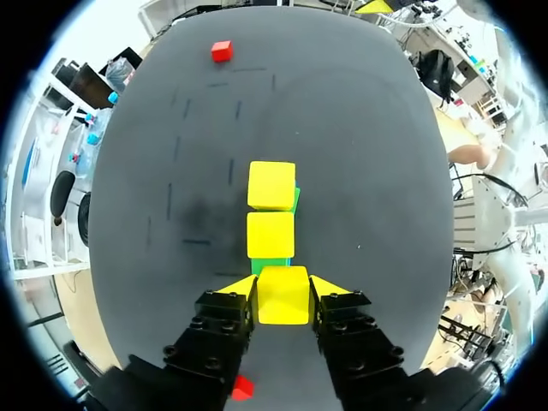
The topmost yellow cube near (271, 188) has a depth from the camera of 11.9cm.
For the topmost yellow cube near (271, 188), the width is 3.1cm.
